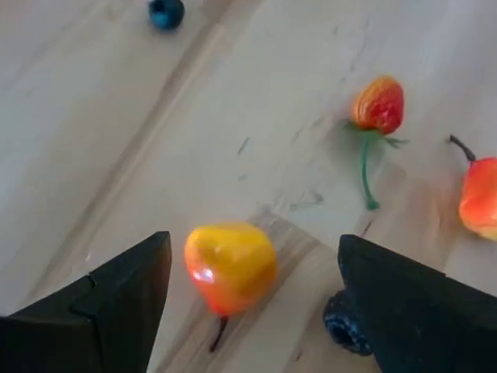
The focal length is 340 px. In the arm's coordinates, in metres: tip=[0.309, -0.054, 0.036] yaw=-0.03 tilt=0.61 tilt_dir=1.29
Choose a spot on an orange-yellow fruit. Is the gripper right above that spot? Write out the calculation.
Orange-yellow fruit: pixel (230, 267)
Going straight down, the gripper lands at: (251, 248)
Error right in the picture ≈ -0.008 m
Error up in the picture ≈ -0.006 m
Picture right, in the arm's axes = (cos(yaw), sin(yaw)) = (cos(-0.03), sin(-0.03)) = (1.000, -0.030)
Picture up, in the arm's axes = (-sin(yaw), cos(yaw)) = (0.030, 1.000)
Move = error right × picture right + error up × picture up = -0.008 × (1.000, -0.030) + (-0.006) × (0.030, 1.000) = (-0.008, -0.006) m
Goal = tip + move = (0.309, -0.054) + (-0.008, -0.006) = (0.301, -0.060) m
Length of the move = √((-0.008)² + (-0.006)²) = 0.010 m
Lined up (within 0.02 m)? 0.010 < 0.02, so yes
